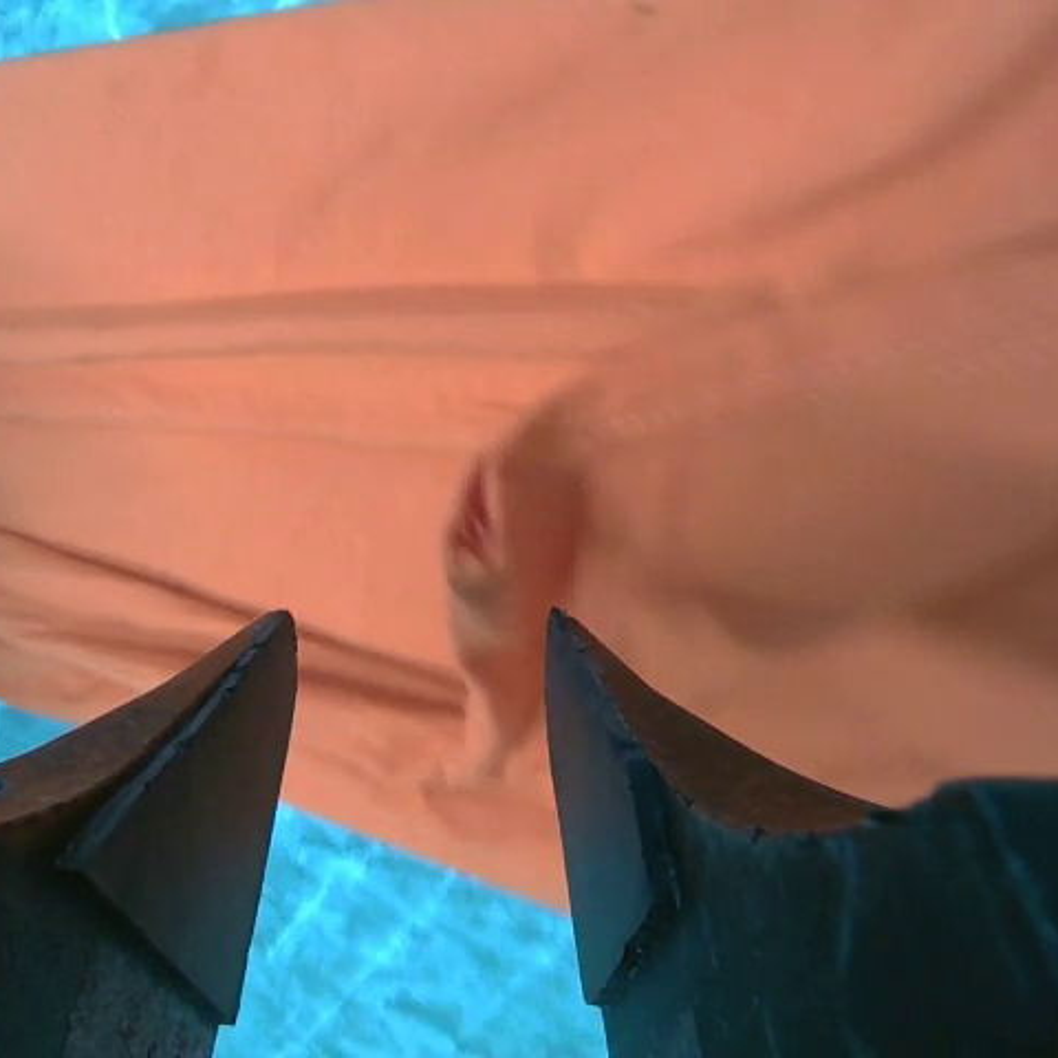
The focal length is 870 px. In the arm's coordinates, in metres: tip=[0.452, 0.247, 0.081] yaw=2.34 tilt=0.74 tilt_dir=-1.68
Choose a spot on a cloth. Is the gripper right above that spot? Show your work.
Cloth: at (413, 325)
Where the gripper would land: (499, 573)
Offset right in the picture ≈ -0.040 m
Offset up in the picture ≈ 0.044 m
Picture right, in the arm's axes = (cos(yaw), sin(yaw)) = (cos(2.34), sin(2.34)) = (-0.696, 0.718)
Picture up, in the arm's axes = (-sin(yaw), cos(yaw)) = (-0.718, -0.696)
Move = offset right × picture right + offset up × picture up = -0.040 × (-0.696, 0.718) + 0.044 × (-0.718, -0.696) = (-0.004, -0.059) m
Goal = tip + move = (0.452, 0.247) + (-0.004, -0.059) = (0.448, 0.188) m
Distance to move = √((-0.004)² + (-0.059)²) = 0.059 m
Lined up (within 0.02 m)? 0.059 ≥ 0.02, so no
